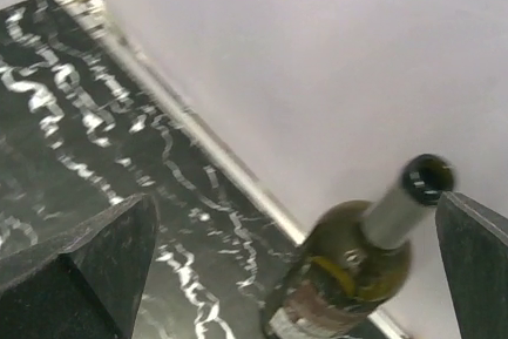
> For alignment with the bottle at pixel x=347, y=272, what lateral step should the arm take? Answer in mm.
32mm to the right
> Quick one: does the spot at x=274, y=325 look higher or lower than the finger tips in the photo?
lower
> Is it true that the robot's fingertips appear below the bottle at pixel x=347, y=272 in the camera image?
no
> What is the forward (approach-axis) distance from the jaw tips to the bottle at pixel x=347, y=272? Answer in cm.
6.1cm
